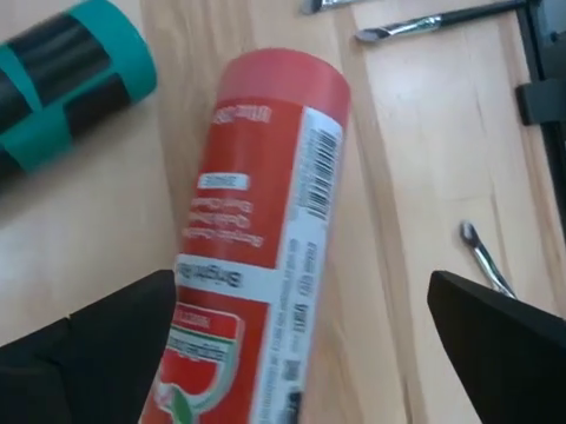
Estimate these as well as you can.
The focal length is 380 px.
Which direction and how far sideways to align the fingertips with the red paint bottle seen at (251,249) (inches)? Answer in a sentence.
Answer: The sideways correction needed to align the end effector with the red paint bottle seen at (251,249) is 0.7 inches left.
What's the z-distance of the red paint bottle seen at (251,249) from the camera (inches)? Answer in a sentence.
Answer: The red paint bottle seen at (251,249) is at a depth of 4.2 inches.
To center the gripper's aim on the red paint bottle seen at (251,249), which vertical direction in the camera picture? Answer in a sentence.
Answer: In this camera frame, the fingers aim at the red paint bottle seen at (251,249) once they move up.
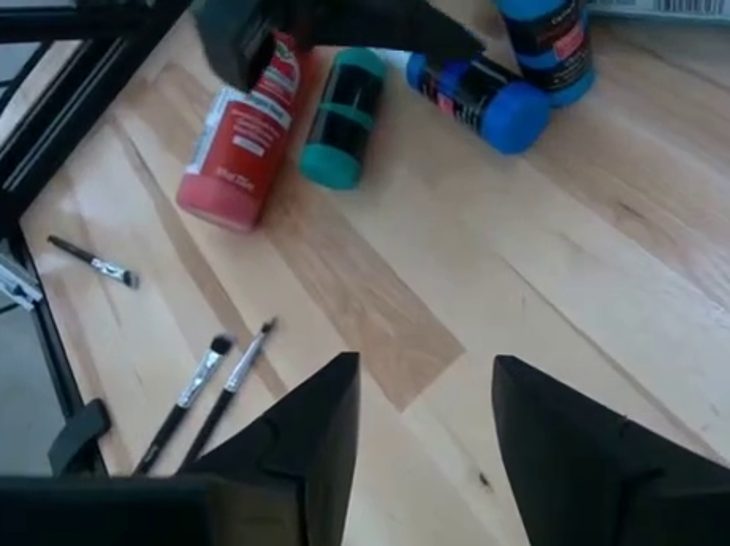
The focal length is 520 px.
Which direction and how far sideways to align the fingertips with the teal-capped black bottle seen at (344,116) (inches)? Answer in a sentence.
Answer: The sideways correction needed to align the end effector with the teal-capped black bottle seen at (344,116) is 1.2 inches left.
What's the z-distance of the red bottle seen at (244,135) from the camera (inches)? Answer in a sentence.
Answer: The red bottle seen at (244,135) is at a depth of 12.0 inches.
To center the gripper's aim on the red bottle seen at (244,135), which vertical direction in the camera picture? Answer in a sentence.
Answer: In this camera frame, the fingers aim at the red bottle seen at (244,135) once they move up.
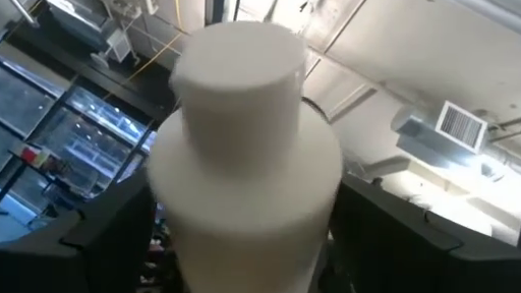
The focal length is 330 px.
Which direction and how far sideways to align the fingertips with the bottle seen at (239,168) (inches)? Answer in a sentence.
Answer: The sideways correction needed to align the end effector with the bottle seen at (239,168) is 0.2 inches left.
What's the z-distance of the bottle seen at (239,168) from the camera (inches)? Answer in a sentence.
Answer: The bottle seen at (239,168) is at a depth of 3.0 inches.
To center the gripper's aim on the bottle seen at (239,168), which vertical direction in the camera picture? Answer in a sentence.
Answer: In this camera frame, the fingers aim at the bottle seen at (239,168) once they move up.
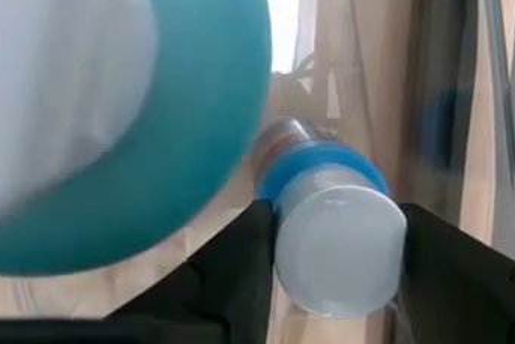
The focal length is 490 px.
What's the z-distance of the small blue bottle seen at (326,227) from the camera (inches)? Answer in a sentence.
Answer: The small blue bottle seen at (326,227) is at a depth of 3.5 inches.
